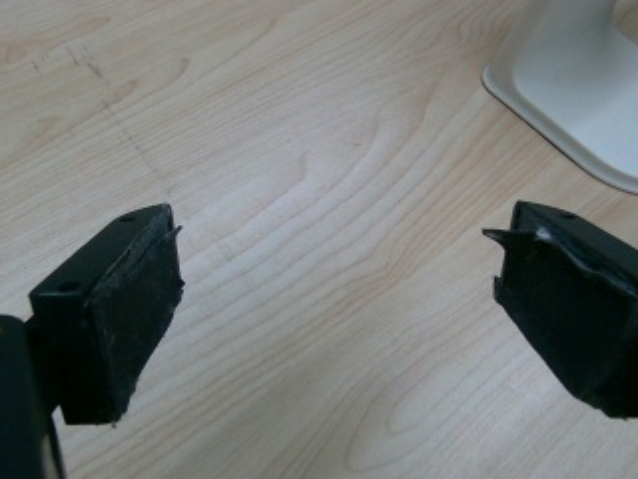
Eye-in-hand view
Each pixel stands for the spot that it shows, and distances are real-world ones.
[request] What distance separates the point at [114, 184] from the point at [240, 332]?
[reply] 99 mm.
[request] distance camera the point at [473, 366]
[reply] 189 mm.
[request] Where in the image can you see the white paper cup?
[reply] Not visible.
[request] Is there a pale wooden tabletop in view? (yes/no)
[reply] Yes.
